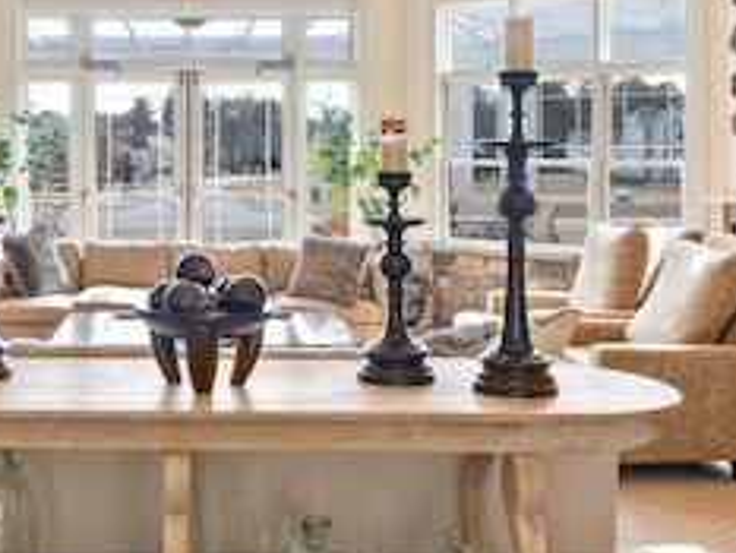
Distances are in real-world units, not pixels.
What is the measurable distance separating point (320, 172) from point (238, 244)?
113cm

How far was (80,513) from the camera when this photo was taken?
11.0 ft

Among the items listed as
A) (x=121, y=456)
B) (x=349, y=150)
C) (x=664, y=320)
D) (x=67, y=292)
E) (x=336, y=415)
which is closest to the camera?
(x=336, y=415)

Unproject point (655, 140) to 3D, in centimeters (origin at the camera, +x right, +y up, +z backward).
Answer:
(200, 99, -863)

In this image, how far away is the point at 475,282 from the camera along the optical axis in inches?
365

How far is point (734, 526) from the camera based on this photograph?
4554 mm

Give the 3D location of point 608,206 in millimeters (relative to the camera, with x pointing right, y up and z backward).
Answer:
(1715, 526, -8852)

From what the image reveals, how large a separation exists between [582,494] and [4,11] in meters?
7.05

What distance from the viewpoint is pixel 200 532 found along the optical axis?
339 cm

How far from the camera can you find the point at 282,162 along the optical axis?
9579mm

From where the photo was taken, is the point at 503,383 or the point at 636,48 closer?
the point at 503,383

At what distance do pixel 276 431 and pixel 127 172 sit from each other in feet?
23.4

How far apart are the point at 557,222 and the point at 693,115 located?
1.30 m

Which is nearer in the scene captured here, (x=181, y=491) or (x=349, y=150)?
(x=181, y=491)

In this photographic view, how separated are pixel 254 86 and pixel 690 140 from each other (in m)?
3.37

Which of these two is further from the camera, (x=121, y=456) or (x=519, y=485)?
(x=121, y=456)

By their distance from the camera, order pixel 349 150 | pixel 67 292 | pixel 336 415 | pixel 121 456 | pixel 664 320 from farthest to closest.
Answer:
1. pixel 349 150
2. pixel 67 292
3. pixel 664 320
4. pixel 121 456
5. pixel 336 415

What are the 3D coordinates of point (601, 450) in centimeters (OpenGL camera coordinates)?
(50, -38, -272)

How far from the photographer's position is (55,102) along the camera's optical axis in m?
9.18

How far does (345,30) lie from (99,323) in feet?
14.0

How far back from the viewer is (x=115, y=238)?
943cm

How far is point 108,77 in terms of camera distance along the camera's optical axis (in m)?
9.24

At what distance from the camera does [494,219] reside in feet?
30.7
